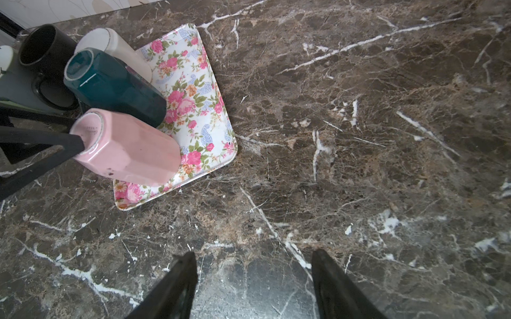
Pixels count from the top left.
Input: Estimate how far the floral tray at x=197, y=123 sits to the left or right of the gripper tips. Answer in cm.
Output: 9.4 centimeters to the left
Input: How should I move, left or right, to get my gripper in line with the pink mug at x=132, y=153?
Output: Left
Input: Align with the black mug at x=54, y=53: left or right?
Output: Left
Input: What's the remaining forward stroke to the pink mug at x=132, y=153 in cm?
Output: Approx. 13.5 centimeters
Input: Would moving the gripper 12 centimeters in its pointing direction leave it still before the black mug at x=54, y=53? Write 1 for yes and 0 for no.
Output: 1
